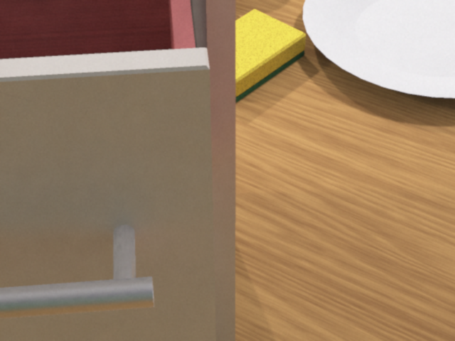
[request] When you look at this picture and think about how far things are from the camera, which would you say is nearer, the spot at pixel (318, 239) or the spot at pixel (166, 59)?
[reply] The spot at pixel (166, 59)
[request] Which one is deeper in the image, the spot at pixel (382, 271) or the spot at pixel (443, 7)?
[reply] The spot at pixel (443, 7)
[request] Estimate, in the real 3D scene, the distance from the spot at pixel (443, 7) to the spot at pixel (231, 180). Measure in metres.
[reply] 0.503 meters
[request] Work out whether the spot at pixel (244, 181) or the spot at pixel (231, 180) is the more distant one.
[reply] The spot at pixel (244, 181)
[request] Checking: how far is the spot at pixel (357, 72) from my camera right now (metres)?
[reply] 0.801 meters
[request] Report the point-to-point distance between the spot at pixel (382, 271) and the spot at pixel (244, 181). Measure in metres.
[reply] 0.140 meters
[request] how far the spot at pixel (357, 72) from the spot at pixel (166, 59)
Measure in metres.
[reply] 0.534 meters
